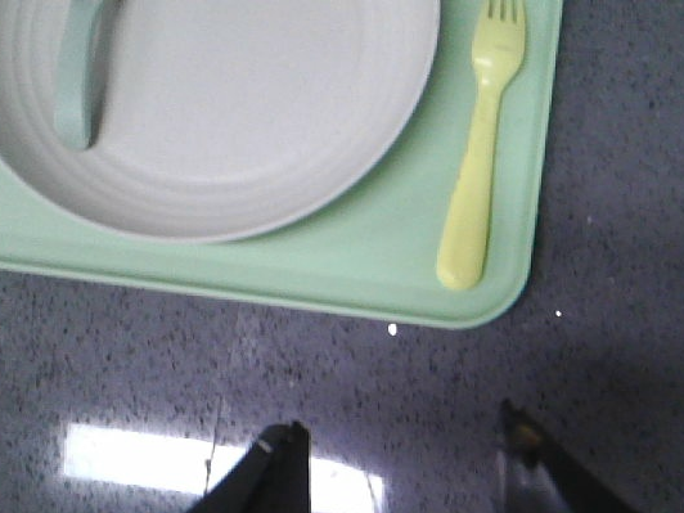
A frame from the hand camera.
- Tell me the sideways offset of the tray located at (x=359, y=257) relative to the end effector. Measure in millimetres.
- left by 18 millimetres
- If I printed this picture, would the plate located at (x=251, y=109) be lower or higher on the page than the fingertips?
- higher
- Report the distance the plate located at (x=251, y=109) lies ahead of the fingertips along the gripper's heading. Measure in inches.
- 9.0 inches
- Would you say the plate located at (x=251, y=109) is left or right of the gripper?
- left
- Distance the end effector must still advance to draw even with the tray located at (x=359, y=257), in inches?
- 7.6 inches
